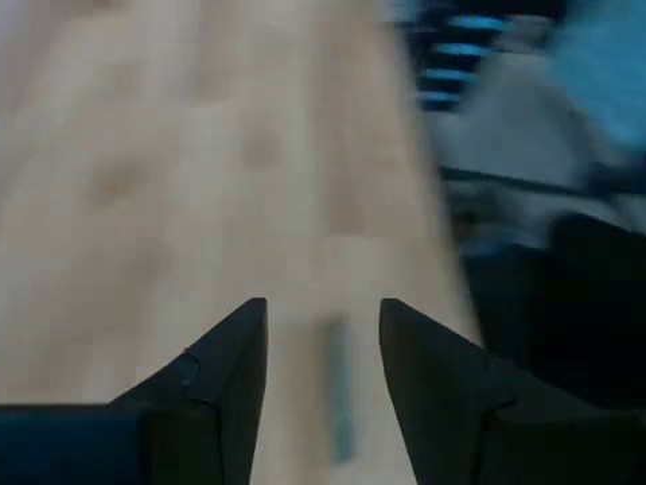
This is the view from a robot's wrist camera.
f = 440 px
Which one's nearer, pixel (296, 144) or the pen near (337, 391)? The pen near (337, 391)
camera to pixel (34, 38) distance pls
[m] Roughly 0.346 m
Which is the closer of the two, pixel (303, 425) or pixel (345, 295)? Pixel (303, 425)
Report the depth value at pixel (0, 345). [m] Roughly 0.215 m
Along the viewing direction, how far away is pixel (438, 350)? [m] Roughly 0.078 m
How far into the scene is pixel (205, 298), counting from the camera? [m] Roughly 0.266 m
